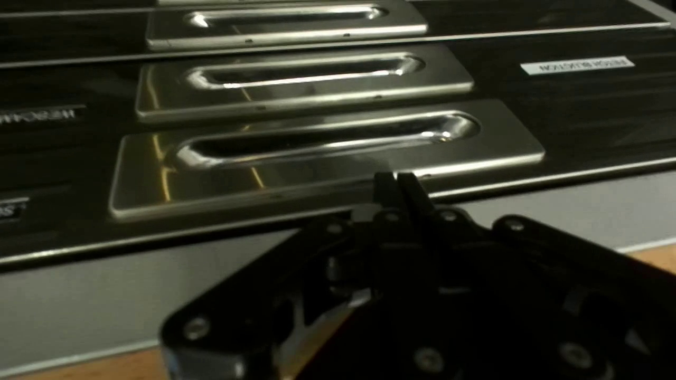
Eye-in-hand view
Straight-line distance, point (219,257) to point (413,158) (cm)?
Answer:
approx 9.4 cm
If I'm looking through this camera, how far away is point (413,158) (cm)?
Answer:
17.7 cm.
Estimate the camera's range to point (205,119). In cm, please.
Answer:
19.6 cm or so.
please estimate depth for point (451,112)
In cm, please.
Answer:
That's 20.4 cm.
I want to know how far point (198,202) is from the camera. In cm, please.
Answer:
15.4 cm, roughly.
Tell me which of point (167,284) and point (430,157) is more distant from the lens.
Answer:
point (430,157)
